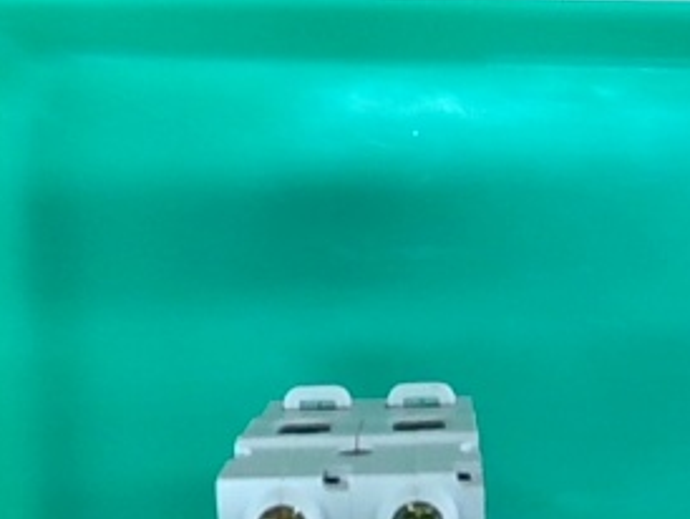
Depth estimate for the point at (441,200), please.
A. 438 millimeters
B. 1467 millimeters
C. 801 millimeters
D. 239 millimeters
D
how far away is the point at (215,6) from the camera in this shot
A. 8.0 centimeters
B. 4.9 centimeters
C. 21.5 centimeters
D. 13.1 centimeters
C
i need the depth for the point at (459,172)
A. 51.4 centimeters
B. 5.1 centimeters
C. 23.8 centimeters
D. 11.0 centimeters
C
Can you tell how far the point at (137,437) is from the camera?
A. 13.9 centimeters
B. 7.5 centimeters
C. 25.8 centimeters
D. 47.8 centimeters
C
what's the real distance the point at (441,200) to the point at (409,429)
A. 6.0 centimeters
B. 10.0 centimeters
B
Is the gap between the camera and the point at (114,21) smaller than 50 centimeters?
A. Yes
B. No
A
